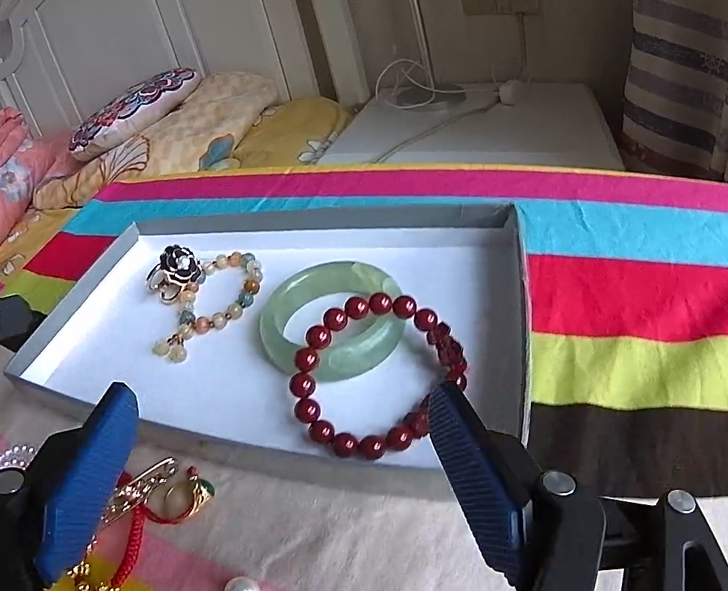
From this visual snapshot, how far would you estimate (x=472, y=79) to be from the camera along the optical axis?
965mm

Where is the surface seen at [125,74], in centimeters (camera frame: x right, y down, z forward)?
(-71.6, -68.9, 116.4)

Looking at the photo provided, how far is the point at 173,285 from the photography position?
0.305m

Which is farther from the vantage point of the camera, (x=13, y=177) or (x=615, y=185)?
(x=13, y=177)

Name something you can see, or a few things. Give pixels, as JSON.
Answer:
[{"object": "red bead bracelet", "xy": [370, 377]}, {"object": "bangle", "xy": [337, 320]}]

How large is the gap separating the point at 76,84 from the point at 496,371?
1642 millimetres

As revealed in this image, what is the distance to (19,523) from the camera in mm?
54

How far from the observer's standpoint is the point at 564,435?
0.605ft

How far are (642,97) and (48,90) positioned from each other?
1812 millimetres

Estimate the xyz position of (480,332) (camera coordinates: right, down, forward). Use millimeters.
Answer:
(61, 19, 236)

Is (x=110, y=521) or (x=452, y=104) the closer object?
(x=110, y=521)

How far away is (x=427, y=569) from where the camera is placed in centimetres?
15.3

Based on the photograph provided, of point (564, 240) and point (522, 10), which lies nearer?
point (564, 240)

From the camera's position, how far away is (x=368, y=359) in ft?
0.728

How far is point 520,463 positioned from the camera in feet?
0.281

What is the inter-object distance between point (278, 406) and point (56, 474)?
6.14 inches

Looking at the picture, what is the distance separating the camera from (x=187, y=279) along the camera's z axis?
0.949 feet

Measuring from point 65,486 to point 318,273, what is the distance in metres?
0.207
